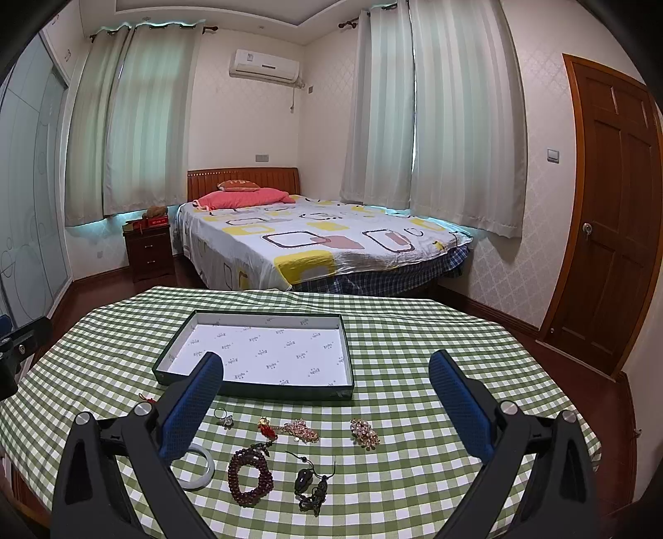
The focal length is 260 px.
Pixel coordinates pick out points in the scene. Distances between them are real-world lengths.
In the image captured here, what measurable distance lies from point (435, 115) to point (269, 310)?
5.862 ft

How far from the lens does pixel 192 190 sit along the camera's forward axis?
2197mm

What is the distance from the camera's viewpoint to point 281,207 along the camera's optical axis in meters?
2.07

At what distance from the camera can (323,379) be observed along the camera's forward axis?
398 mm

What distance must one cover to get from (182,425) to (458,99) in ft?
6.52

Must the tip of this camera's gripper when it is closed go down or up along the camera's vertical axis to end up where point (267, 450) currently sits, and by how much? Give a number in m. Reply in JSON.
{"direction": "down", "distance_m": 0.173}

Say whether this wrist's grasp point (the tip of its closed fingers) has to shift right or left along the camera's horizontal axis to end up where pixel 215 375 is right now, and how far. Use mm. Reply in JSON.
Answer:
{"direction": "left", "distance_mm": 49}

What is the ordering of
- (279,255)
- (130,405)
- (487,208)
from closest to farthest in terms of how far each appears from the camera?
(130,405) → (279,255) → (487,208)

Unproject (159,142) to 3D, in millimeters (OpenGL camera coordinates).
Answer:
(-1566, 1359, -1773)

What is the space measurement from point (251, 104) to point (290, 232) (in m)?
2.27

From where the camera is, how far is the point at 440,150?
1474 mm

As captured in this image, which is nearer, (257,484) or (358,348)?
(257,484)

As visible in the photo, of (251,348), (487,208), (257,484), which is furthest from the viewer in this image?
(487,208)

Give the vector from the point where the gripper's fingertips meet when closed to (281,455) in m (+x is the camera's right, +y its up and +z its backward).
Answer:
(-0.053, -0.178, -0.135)

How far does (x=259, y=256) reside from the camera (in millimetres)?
797

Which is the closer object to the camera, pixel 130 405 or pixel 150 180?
pixel 130 405

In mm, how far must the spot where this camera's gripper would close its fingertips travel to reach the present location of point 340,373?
308

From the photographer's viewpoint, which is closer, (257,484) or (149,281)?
(257,484)

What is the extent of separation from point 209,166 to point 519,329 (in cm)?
313.9

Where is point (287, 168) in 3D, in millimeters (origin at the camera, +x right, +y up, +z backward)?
(-433, 1402, -2845)

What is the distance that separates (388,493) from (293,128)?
334.1 centimetres

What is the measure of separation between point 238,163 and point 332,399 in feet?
9.13

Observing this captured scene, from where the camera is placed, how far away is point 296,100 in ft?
8.40

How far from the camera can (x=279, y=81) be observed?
90.01 inches

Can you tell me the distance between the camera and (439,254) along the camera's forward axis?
130.6cm

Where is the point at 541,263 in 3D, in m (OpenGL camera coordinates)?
(1.383, 0.134, -1.163)

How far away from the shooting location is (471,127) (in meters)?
1.23
